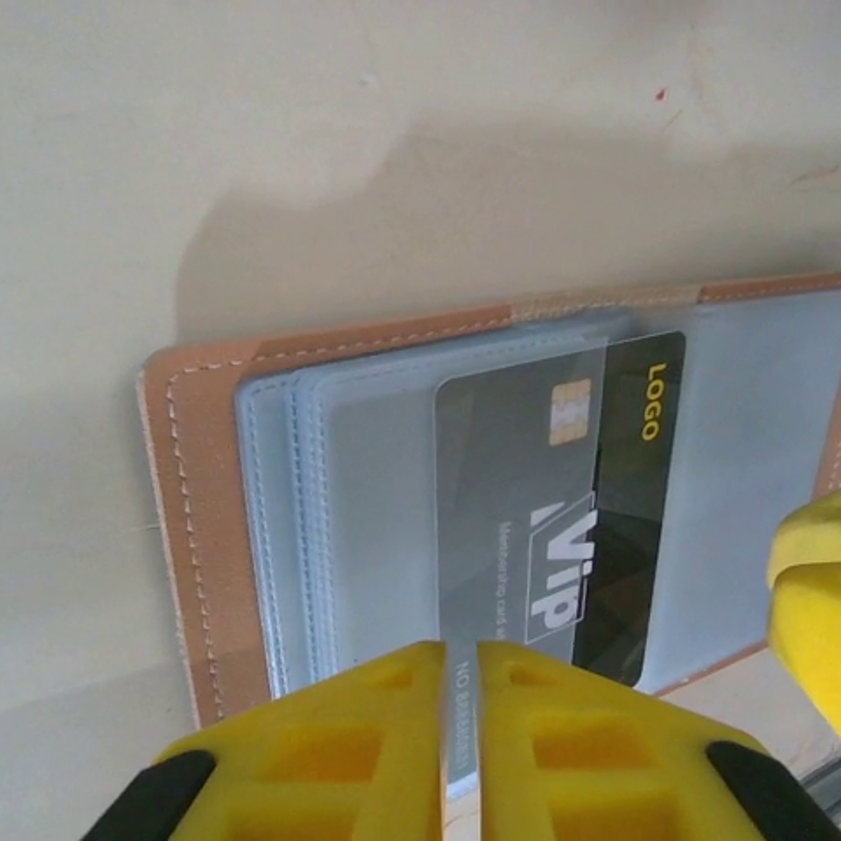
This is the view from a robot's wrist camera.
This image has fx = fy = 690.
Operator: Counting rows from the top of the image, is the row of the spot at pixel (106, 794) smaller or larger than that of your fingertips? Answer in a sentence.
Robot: The row number is larger for the spot at pixel (106, 794).
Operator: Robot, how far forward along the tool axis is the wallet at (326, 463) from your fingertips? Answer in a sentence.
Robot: The along-axis distance from the fingertips to the wallet at (326, 463) works out to 0.8 inches.
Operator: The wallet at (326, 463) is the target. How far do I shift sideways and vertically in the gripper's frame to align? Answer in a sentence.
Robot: It's 0.8 inches to the left and 0.9 inches up in the gripper's frame.
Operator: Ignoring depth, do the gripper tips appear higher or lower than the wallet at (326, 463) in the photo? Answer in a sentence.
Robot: In the photo, the gripper tips appear lower than the wallet at (326, 463).
